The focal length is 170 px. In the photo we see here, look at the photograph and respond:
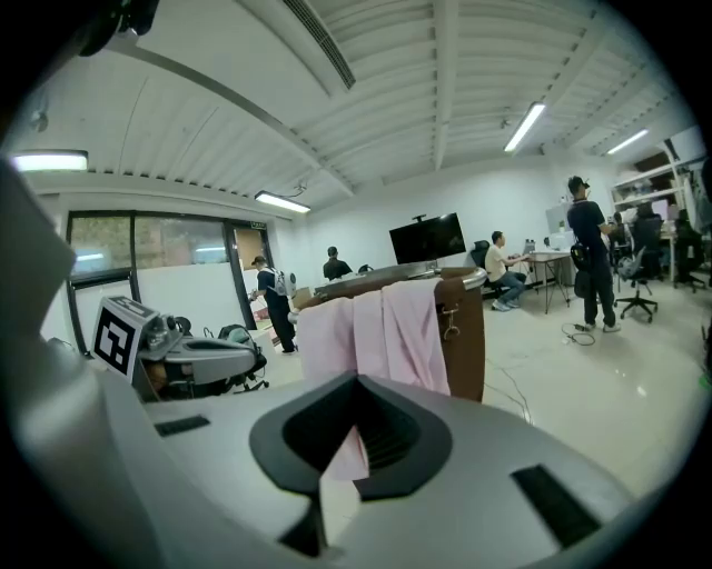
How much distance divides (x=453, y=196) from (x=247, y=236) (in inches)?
167.18

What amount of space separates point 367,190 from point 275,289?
275.2cm

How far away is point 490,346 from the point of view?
150.8 cm

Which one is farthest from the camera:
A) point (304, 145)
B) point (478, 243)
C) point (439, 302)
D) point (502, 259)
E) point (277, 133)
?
point (478, 243)

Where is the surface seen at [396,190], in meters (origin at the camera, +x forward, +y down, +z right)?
(3.166, -1.931, 0.867)

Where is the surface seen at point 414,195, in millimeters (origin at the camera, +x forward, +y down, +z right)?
(3062, -1795, 1205)

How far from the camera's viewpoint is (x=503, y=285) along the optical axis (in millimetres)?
2213

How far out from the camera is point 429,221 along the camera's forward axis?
105.31 inches

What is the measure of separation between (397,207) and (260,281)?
2.930m

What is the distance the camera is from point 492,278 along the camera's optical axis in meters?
2.312

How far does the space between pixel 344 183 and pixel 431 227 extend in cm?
180.4

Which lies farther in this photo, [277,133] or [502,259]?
[502,259]

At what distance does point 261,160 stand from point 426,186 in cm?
295.3

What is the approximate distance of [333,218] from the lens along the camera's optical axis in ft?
12.324

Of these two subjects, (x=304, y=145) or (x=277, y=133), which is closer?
(x=277, y=133)

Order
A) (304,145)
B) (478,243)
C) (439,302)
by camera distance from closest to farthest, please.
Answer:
(439,302)
(304,145)
(478,243)

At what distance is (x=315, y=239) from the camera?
4005mm

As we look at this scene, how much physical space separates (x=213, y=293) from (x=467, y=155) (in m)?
5.436

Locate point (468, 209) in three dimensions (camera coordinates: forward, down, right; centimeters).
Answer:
(272.6, -143.6, 220.1)

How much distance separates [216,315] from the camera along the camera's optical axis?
7.874 ft

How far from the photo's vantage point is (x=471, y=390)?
0.277m

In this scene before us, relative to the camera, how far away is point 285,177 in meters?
2.464

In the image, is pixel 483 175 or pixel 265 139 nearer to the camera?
pixel 265 139
